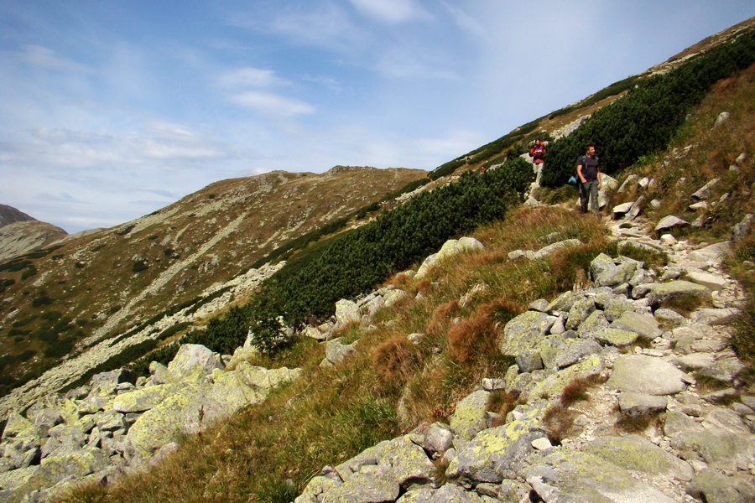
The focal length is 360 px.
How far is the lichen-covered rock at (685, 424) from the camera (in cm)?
285.9
